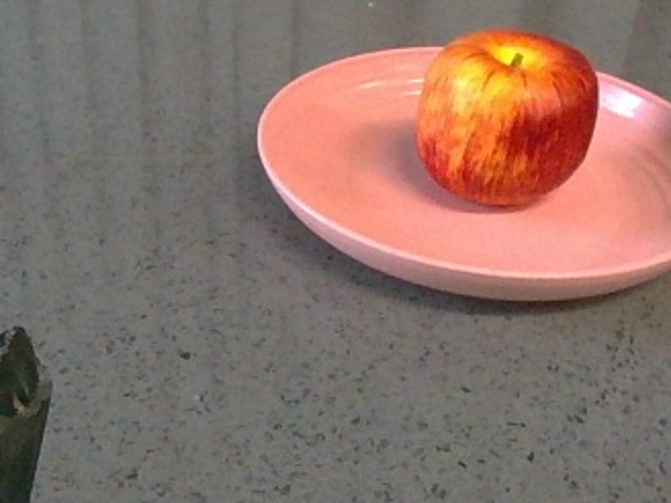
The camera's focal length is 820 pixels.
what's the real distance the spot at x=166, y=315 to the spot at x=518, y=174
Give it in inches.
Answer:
Estimated: 5.6 in.
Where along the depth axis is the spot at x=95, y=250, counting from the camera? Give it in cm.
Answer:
It's roughly 31.2 cm from the lens.
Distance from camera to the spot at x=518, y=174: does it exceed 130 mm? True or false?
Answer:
true
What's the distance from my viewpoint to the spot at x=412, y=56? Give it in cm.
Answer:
Roughly 41.8 cm.
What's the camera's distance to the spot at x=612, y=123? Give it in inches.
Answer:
The spot at x=612, y=123 sits about 15.4 in away.
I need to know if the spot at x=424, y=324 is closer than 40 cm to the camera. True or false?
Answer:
true
